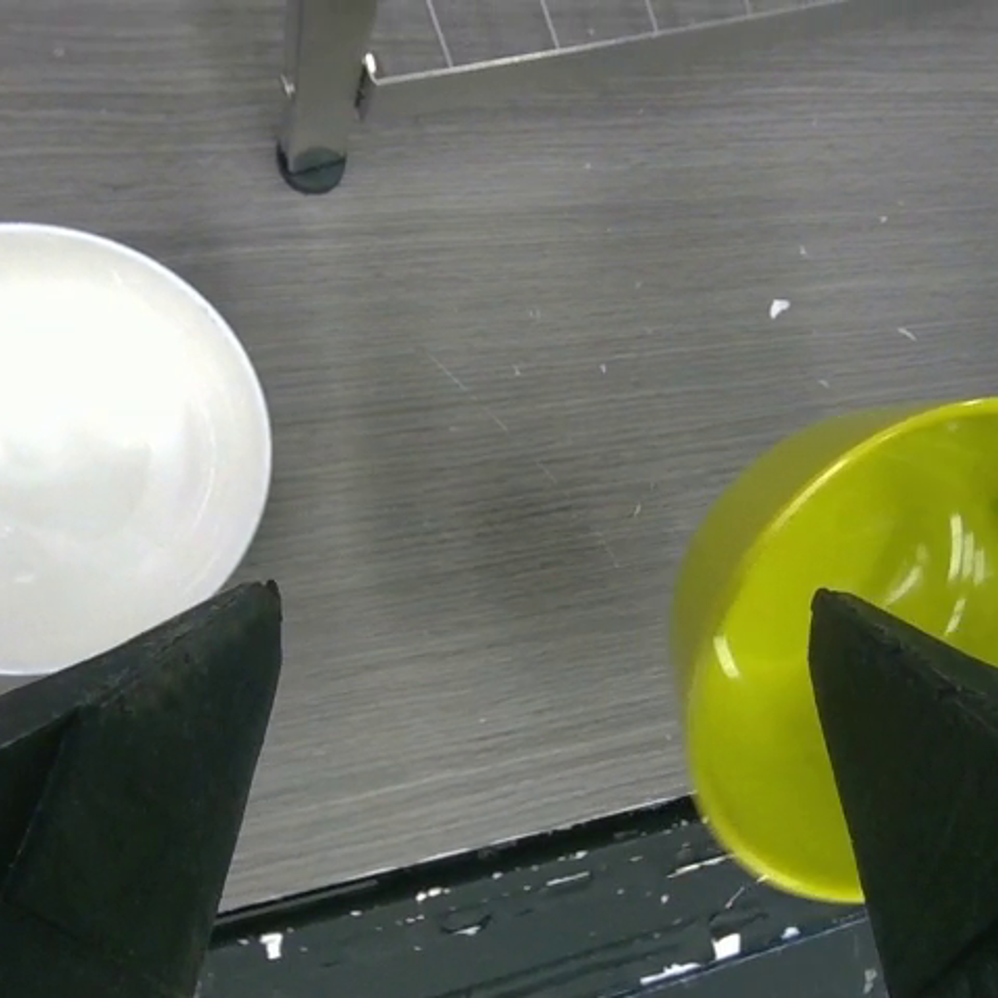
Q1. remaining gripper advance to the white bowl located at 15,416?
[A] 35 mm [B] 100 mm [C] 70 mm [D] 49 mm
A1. B

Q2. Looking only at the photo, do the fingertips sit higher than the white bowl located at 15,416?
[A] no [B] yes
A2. A

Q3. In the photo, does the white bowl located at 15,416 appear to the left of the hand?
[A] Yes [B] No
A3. A

